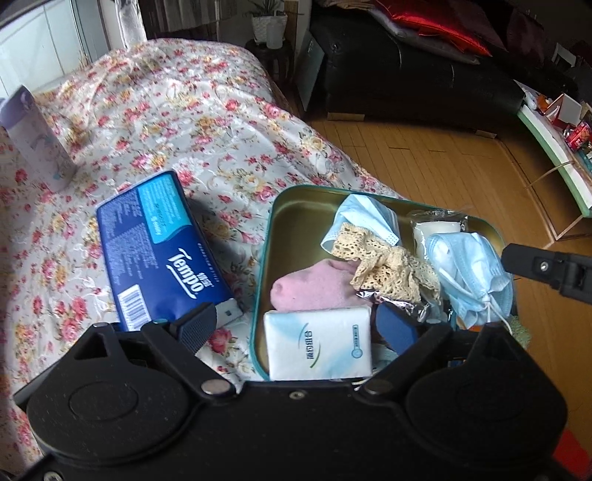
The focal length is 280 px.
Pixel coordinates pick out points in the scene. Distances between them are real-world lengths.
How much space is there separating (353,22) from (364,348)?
1134mm

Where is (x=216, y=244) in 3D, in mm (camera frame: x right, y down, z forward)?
(-83, 3, 273)

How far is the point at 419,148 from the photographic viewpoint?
98.3 centimetres

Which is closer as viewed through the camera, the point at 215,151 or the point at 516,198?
the point at 215,151

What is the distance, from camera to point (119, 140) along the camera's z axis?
355mm

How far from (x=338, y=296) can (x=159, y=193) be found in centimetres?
18.7

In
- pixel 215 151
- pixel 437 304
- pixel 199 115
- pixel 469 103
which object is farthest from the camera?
pixel 469 103

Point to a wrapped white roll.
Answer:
[433,229]

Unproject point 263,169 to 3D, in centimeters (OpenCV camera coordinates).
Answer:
(-4.4, -9.1, 33.9)

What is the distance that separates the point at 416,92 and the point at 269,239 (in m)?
0.961

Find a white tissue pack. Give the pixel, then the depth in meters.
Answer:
(318, 344), 0.178 meters

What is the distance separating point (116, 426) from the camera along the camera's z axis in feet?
0.132

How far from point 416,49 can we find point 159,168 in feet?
3.073

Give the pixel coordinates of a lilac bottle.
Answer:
[35,137]

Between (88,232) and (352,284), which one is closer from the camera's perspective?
(352,284)

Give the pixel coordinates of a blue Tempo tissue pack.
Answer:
[163,248]

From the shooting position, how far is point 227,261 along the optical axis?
0.268 m

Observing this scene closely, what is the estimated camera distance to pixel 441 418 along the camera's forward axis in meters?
0.045

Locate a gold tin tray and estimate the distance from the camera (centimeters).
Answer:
(296, 226), 29.9 centimeters

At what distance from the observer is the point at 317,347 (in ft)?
0.584

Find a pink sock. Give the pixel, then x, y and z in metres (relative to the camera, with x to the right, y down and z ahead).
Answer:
(315, 287), at (0.013, 0.036, 0.216)

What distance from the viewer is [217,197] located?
30.6cm

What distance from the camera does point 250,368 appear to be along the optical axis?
0.222 metres
